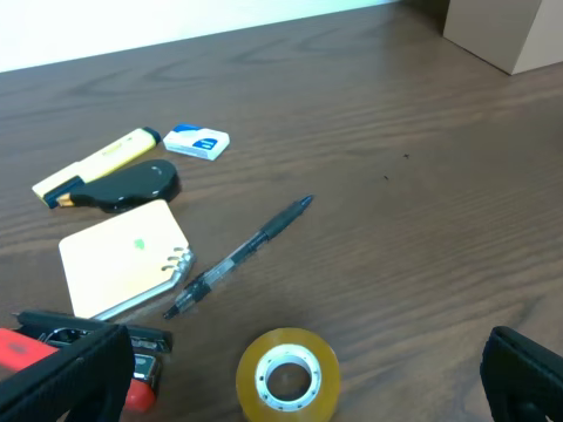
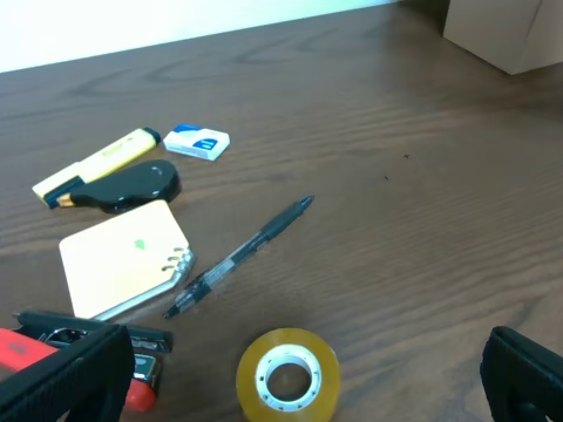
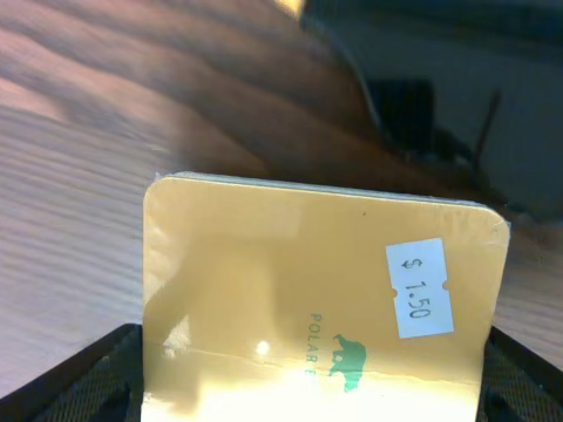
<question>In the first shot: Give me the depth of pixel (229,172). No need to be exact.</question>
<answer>approximately 349 mm</answer>
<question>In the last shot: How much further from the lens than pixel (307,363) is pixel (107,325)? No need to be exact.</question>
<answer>approximately 41 mm</answer>
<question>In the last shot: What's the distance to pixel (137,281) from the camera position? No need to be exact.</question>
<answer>approximately 120 mm</answer>
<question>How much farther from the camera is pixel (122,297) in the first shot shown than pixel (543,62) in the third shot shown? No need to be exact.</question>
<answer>175 mm</answer>
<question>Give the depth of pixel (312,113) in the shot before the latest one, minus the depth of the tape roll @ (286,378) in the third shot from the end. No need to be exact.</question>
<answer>194 mm</answer>
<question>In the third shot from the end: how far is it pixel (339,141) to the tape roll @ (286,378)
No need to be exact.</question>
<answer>approximately 233 mm</answer>
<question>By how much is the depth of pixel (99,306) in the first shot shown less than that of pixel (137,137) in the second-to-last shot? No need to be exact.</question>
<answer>124 mm</answer>
